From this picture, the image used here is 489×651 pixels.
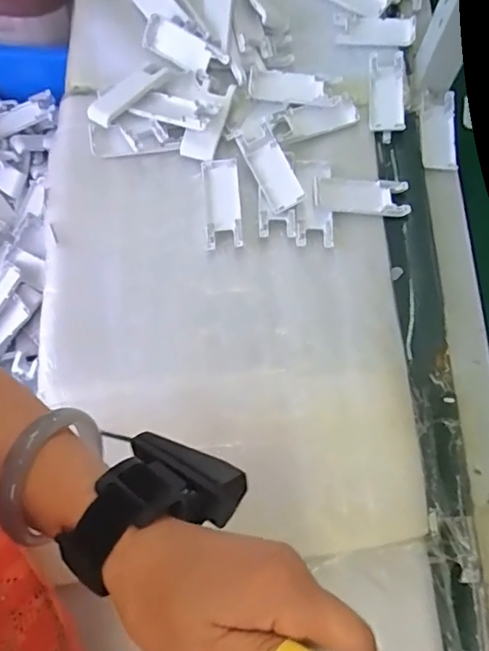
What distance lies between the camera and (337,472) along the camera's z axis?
1.584 ft

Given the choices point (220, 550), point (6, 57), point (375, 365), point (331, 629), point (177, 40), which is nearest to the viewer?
point (331, 629)

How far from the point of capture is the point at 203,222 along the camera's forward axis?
0.555m

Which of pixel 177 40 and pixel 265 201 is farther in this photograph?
pixel 177 40

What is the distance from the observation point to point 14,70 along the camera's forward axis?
740 mm

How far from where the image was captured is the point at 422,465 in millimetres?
489

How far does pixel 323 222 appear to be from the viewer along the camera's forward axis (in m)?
0.562

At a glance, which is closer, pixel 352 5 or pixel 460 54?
pixel 460 54

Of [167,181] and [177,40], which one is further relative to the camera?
[177,40]

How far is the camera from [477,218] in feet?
2.321

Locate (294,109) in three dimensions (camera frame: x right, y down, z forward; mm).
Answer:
(58, -254, 612)

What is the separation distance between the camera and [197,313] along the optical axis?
1.737 feet

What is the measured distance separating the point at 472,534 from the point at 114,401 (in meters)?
0.349

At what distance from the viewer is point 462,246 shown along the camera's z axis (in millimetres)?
574

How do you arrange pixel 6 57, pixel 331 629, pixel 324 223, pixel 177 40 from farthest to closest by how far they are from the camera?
pixel 6 57 → pixel 177 40 → pixel 324 223 → pixel 331 629

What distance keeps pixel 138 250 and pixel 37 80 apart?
15.44 inches

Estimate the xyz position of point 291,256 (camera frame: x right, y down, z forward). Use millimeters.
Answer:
(49, -72, 551)

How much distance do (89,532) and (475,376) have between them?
1.387 ft

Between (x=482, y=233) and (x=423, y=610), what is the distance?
49.3 cm

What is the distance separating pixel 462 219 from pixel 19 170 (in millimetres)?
609

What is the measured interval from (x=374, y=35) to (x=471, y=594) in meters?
0.638

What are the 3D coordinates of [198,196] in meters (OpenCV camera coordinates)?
(-0.050, -0.141, 0.571)

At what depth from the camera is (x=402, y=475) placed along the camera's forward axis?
48.1 cm
